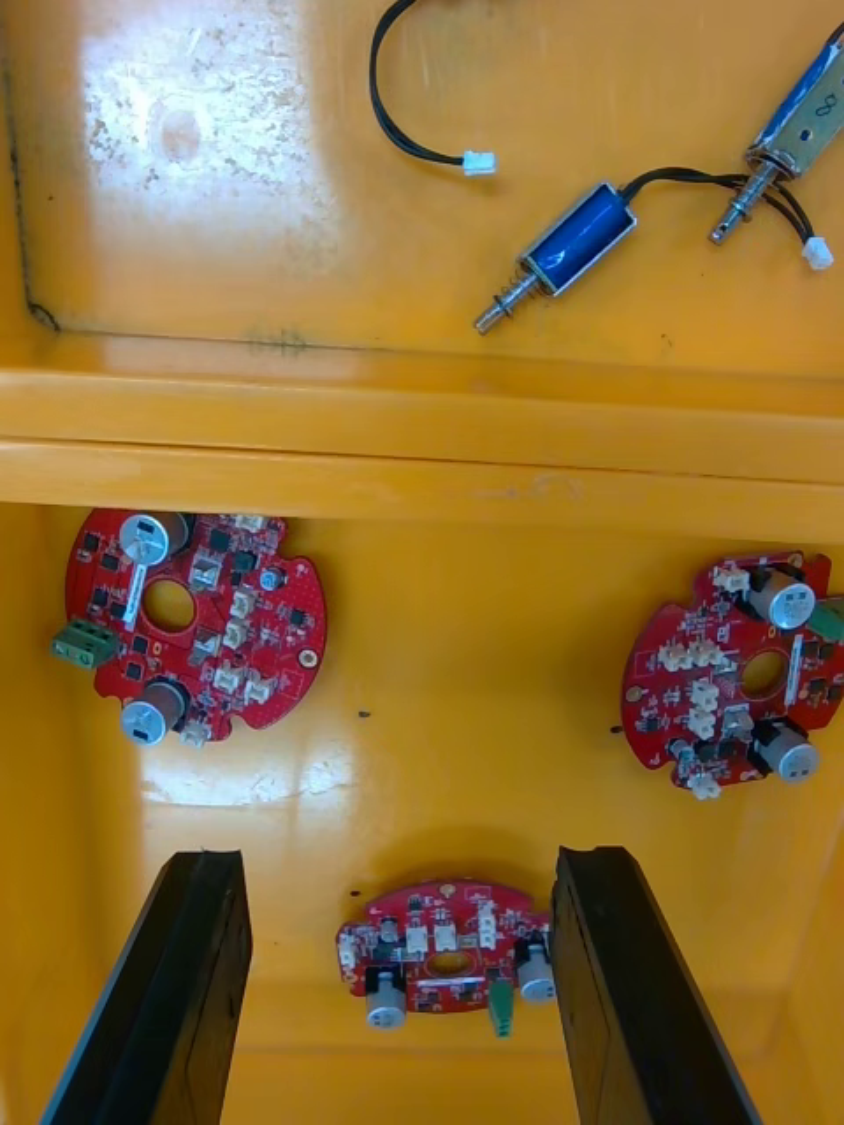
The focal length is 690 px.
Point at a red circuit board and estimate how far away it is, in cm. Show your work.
Location: (458, 911)
Edge pixels: (338, 947), (514, 947)
Size in the image = 514 - 338 = 176 px
Physical size ~ 7.1 cm
Distance = focal length * physical size / size in the image = 690 * 7.1 / 176 = 27.8 cm
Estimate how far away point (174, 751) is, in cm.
25.8
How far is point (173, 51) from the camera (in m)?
0.187
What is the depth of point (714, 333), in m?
0.212
